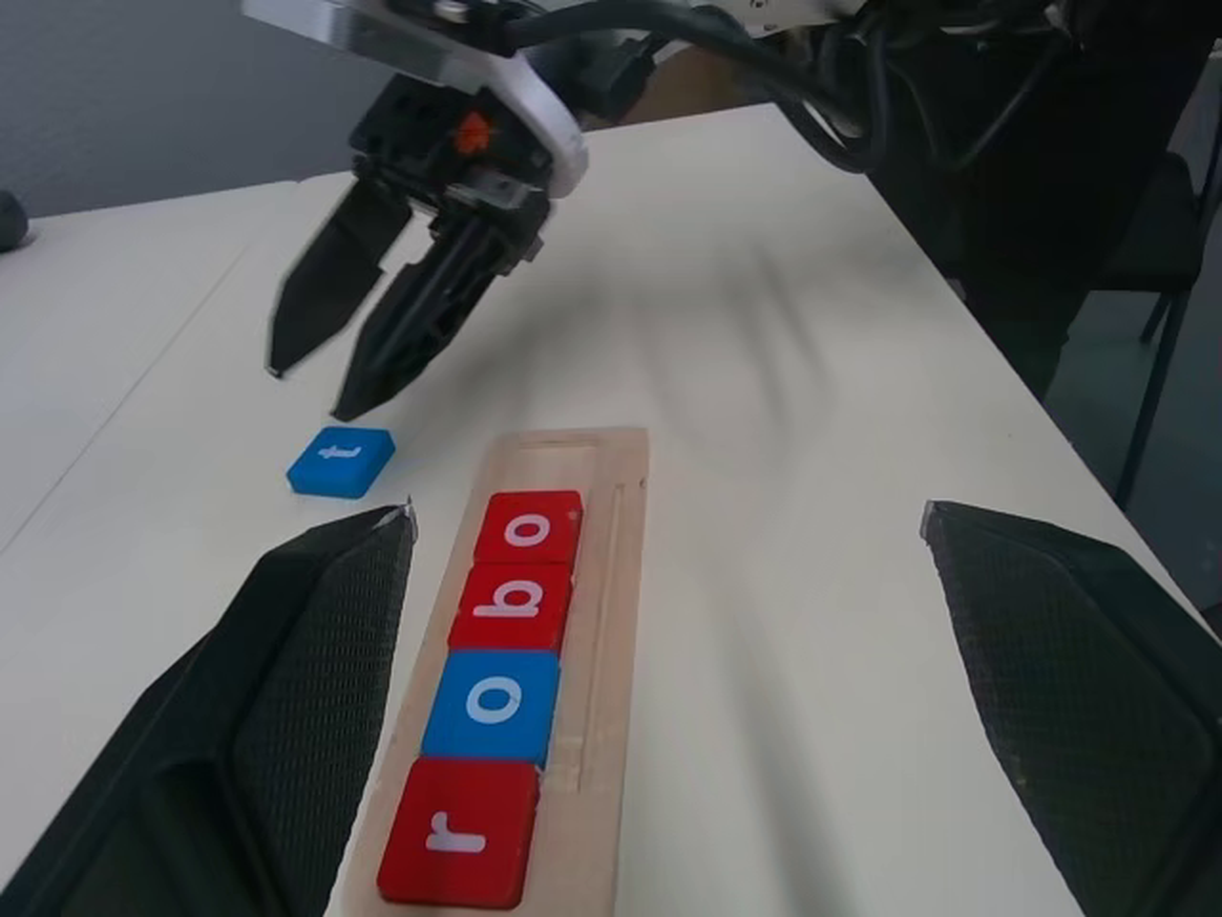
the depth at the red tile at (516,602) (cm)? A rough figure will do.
23

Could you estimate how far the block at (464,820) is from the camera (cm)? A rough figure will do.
18

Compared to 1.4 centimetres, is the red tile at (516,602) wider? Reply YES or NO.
YES

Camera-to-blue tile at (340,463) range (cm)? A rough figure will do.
30

